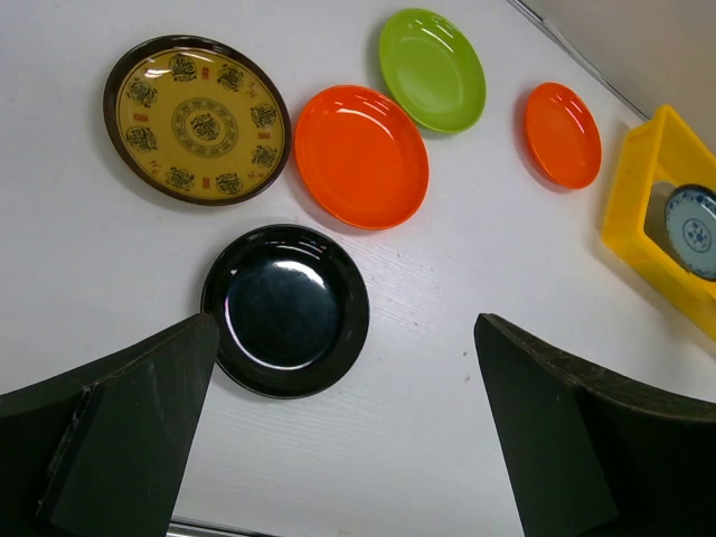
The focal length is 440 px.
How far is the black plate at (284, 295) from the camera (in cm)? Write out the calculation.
Real span ≈ 14.8 cm
Edge pixels: (261, 229), (313, 393)
Span in the image = √((313 − 261)² + (393 − 229)²) = 172 px
Distance from the camera = focal length × real span ÷ span in the image = 440 × 14.8 ÷ 172 = 37.9 cm
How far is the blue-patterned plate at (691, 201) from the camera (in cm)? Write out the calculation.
Real span ≈ 13.0 cm
Edge pixels: (690, 185), (690, 271)
Span in the image = 271 − 185 = 86 px
Distance from the camera = focal length × real span ÷ span in the image = 440 × 13.0 ÷ 86 = 66.5 cm
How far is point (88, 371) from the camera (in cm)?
9.4
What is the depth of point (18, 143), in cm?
31.4
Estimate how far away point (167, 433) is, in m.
0.113
